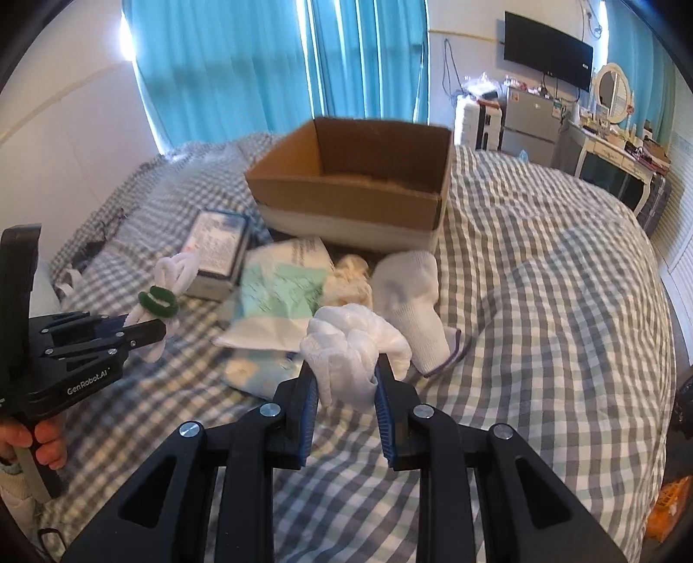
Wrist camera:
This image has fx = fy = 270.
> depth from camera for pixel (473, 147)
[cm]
143.1
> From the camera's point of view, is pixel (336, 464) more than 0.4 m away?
No
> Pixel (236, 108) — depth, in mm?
1144
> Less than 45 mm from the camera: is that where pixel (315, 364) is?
No
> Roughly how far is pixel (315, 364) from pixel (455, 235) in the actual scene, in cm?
29.8
